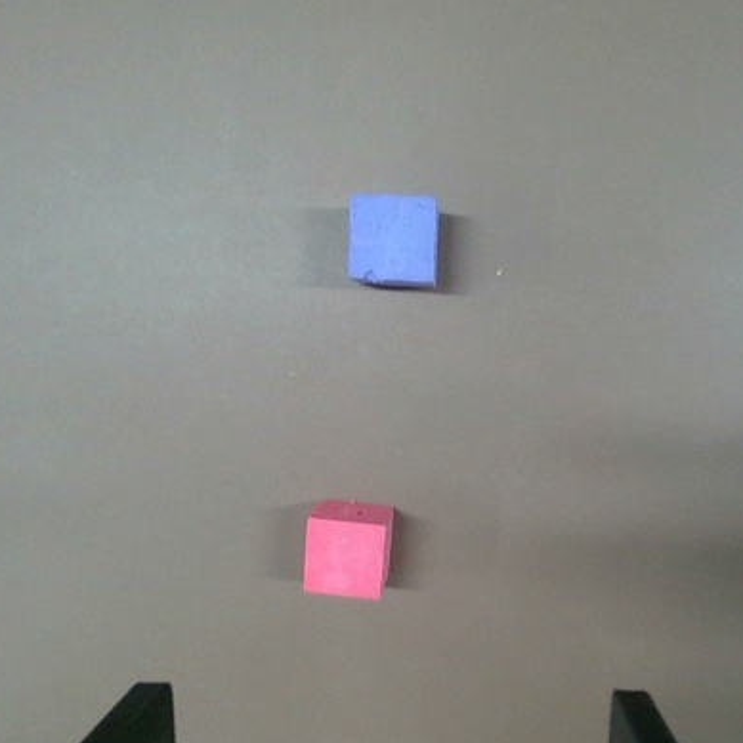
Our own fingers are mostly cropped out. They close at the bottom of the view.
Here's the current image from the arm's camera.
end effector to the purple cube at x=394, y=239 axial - 37.3 cm.
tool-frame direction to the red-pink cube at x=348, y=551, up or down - Down.
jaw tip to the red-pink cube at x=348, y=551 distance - 39.8 cm.
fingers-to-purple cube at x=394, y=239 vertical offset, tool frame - Up 17.9 cm.
